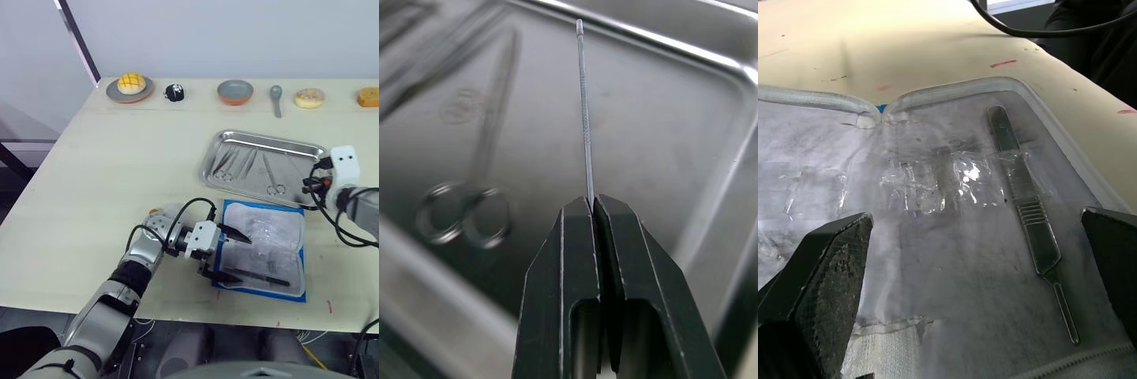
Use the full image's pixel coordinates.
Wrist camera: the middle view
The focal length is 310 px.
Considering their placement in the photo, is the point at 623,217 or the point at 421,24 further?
the point at 421,24

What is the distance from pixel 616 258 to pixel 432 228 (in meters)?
0.094

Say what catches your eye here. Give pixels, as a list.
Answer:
- thin needle-like probe (583,111)

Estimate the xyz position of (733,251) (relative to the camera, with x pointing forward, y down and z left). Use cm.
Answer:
(11.8, 2.3, -6.2)

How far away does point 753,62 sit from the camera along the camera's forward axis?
0.512 feet

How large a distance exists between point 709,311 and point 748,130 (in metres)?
0.082

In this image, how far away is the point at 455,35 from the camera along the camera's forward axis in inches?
7.84

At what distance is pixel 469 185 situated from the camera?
0.462 ft

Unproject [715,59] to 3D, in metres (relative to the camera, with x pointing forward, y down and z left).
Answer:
(0.168, -0.070, -0.079)

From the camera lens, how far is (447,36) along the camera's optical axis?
199 mm

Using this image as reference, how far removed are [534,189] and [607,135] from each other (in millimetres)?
45

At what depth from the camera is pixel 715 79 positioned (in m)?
0.165

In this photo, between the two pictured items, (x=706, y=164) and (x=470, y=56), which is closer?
(x=706, y=164)

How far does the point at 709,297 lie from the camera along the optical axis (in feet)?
0.359

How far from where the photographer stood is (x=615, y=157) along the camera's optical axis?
14.5 centimetres

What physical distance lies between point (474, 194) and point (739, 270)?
0.110 meters

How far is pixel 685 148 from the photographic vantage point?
147mm

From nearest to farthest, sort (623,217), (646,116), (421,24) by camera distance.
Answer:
(623,217) < (646,116) < (421,24)
